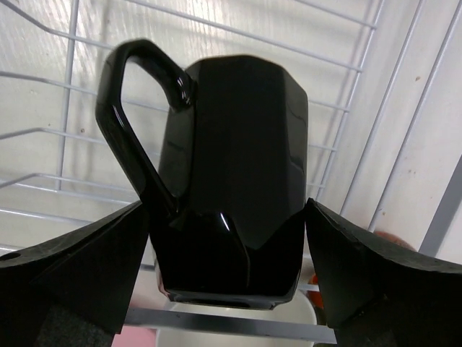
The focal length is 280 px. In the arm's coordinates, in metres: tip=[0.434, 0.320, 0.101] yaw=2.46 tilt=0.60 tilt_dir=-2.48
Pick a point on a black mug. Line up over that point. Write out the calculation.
Black mug: pixel (231, 188)
Where the gripper would land: (226, 207)
Offset right in the picture ≈ 0.000 m
Offset up in the picture ≈ 0.019 m
Picture right, in the arm's axes = (cos(yaw), sin(yaw)) = (cos(2.46), sin(2.46)) = (-0.777, 0.630)
Picture up, in the arm's axes = (-sin(yaw), cos(yaw)) = (-0.630, -0.777)
Move = offset right × picture right + offset up × picture up = 0.000 × (-0.777, 0.630) + 0.019 × (-0.630, -0.777) = (-0.012, -0.015) m
New position = tip + move = (0.434, 0.320) + (-0.012, -0.015) = (0.422, 0.305) m
Distance to move = √((-0.012)² + (-0.015)²) = 0.019 m
Lined up before moving (within 0.02 m)? 0.019 < 0.02, so yes
